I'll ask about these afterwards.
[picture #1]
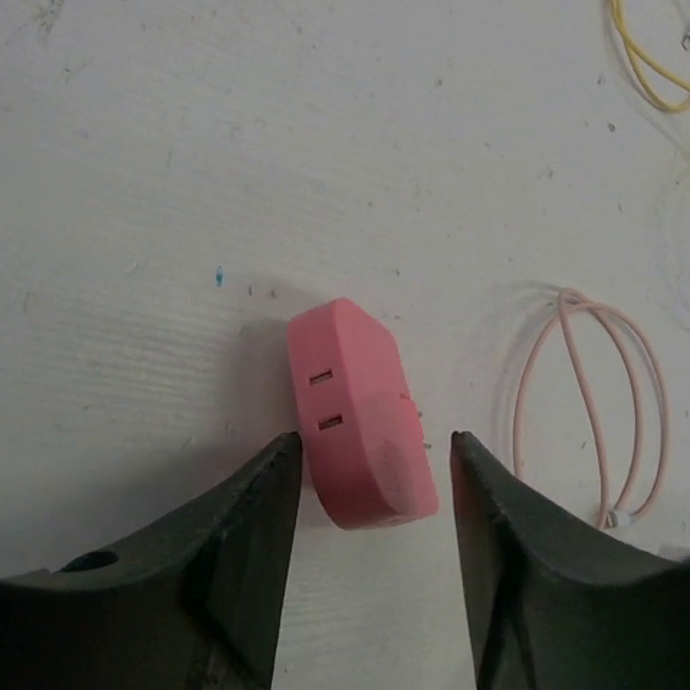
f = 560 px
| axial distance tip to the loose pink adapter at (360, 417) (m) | 0.007 |
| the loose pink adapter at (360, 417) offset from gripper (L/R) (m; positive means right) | -0.005 |
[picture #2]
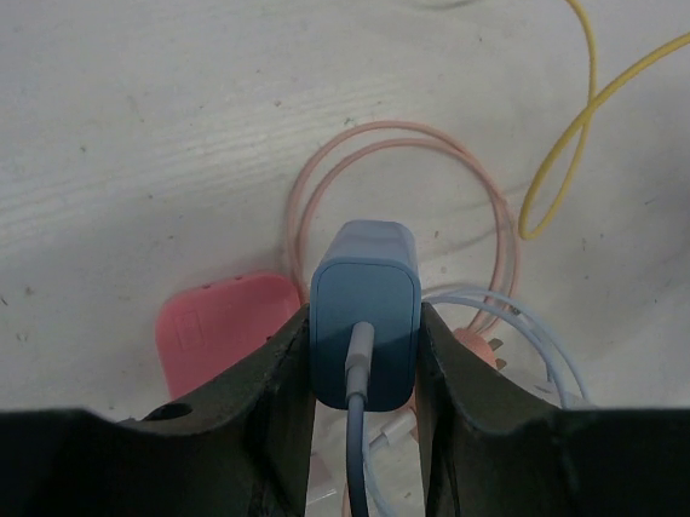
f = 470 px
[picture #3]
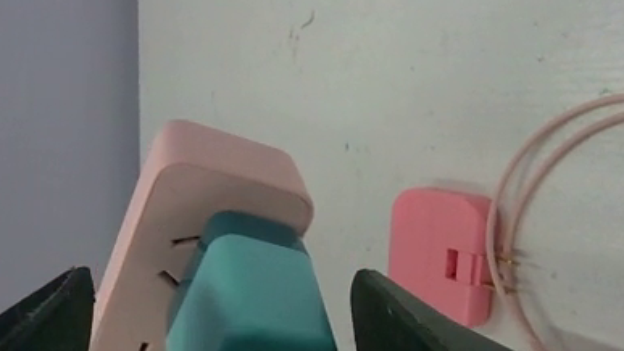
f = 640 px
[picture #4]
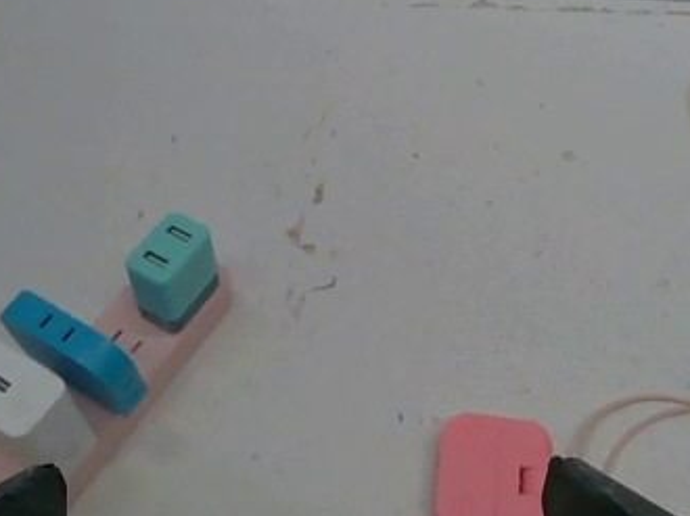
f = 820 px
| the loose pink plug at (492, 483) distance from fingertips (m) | 0.257 |
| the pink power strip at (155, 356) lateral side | left |
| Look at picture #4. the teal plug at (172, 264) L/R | left |
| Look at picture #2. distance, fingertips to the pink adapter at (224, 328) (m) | 0.069 |
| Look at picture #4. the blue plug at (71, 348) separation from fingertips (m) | 0.225 |
